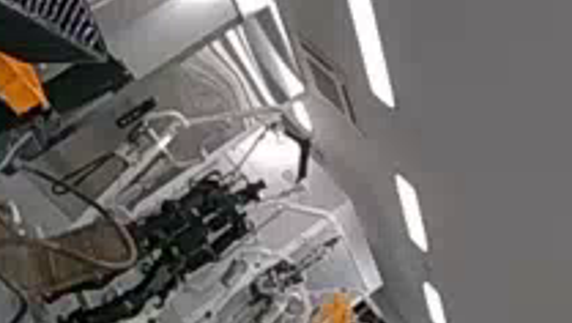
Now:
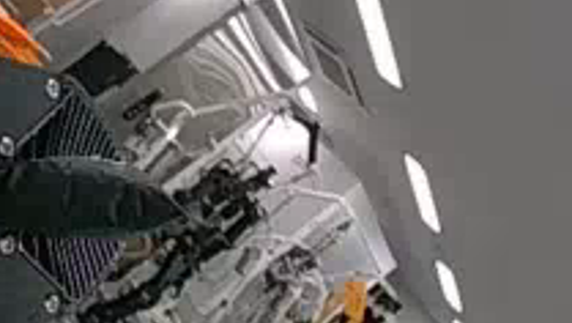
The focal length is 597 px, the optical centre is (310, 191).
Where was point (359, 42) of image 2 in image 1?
[355, 62]
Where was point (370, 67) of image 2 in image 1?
[365, 86]
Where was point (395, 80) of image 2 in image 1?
[388, 101]
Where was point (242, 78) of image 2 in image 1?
[237, 90]
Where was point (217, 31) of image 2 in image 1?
[214, 42]
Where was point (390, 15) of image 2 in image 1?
[385, 35]
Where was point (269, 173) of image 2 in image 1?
[259, 187]
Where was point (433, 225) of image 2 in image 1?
[421, 246]
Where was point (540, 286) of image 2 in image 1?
[524, 310]
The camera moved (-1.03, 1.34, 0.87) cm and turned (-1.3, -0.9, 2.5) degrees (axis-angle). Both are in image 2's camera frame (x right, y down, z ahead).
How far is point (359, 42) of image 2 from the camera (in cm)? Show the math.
Match in image 1: (355, 62)
Lens distortion: small
Corrected for the turn = (355, 62) rotated by (1.3, 0.9, -2.5) degrees = (359, 46)
Shift in y = 46 - 42 = 4 px, too small to triangulate
Depth ≈ 486.8 cm
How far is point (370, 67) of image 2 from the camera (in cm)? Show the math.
Match in image 1: (365, 86)
Lens distortion: small
Corrected for the turn = (365, 86) rotated by (1.3, 0.9, -2.5) degrees = (370, 69)
Shift in y = 69 - 67 = 2 px, too small to triangulate
Depth ≈ 501.9 cm
